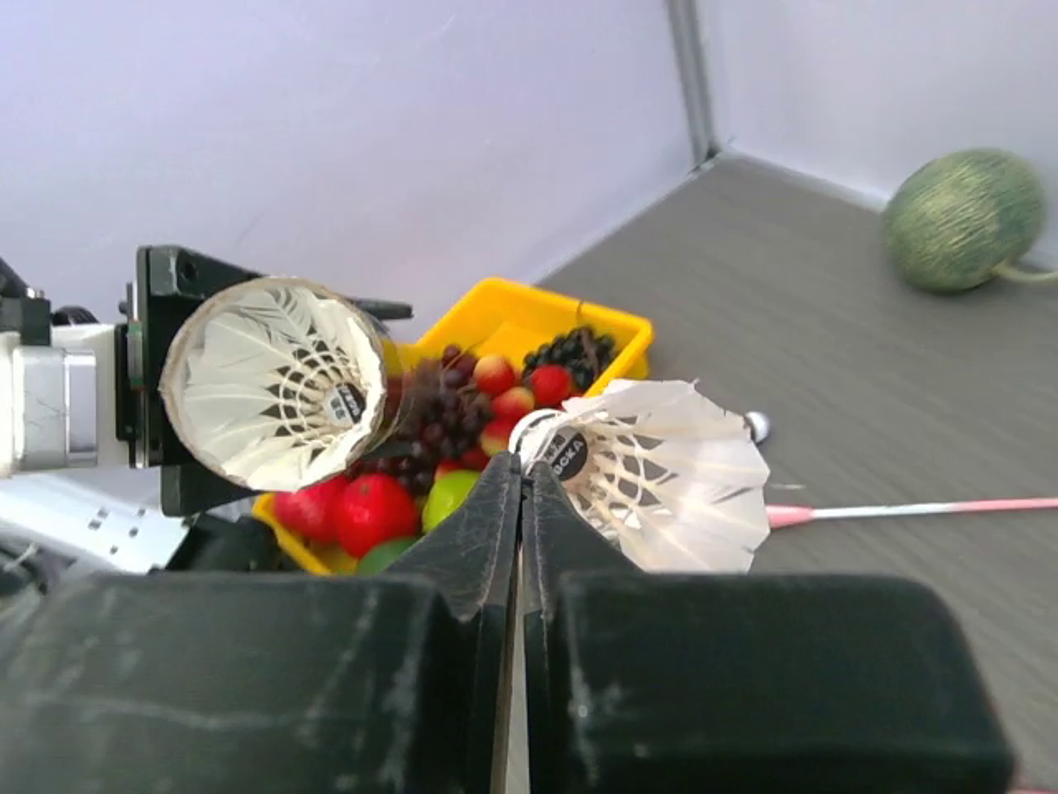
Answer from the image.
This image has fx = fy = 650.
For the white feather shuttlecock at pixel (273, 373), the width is 7 centimetres.
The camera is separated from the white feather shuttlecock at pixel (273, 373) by 20 centimetres.
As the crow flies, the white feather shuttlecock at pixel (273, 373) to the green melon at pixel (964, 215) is 55 centimetres.
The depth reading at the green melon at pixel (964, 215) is 52 centimetres.
